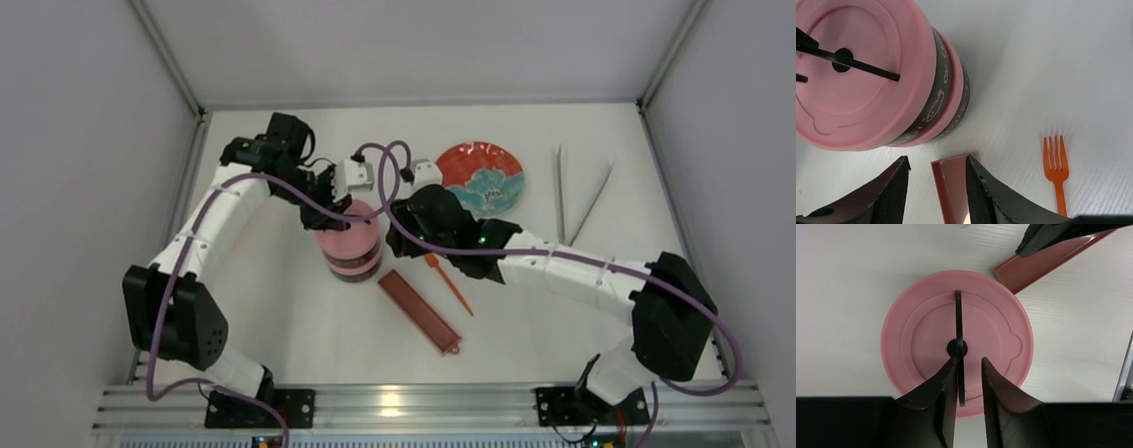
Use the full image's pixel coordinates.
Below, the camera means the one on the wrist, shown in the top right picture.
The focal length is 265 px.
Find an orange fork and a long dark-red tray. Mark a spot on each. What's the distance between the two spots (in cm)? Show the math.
Orange fork: pixel (1057, 170), depth ≈ 26.2 cm
Long dark-red tray: pixel (959, 223), depth ≈ 28.9 cm
Gap across the image ≈ 11.6 cm
Depth gap = 28.9 − 26.2 = 2.7 cm
Total distance = √(gap across the image² + depth gap²) = √(11.6² + 2.7²) = 11.9 cm
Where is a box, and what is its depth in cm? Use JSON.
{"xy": [943, 94], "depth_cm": 20.4}
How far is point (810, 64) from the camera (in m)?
0.186
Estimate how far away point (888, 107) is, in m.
0.163
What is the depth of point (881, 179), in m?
0.106
